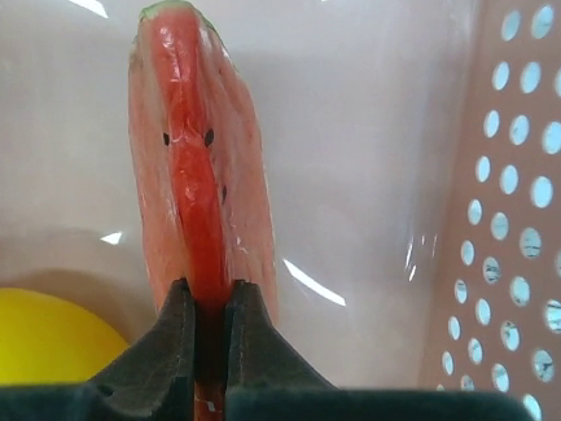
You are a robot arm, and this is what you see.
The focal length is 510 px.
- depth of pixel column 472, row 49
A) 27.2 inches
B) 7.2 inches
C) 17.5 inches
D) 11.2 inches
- B
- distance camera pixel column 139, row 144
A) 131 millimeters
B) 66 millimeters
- A
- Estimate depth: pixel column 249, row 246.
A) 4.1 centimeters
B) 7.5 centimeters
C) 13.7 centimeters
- C
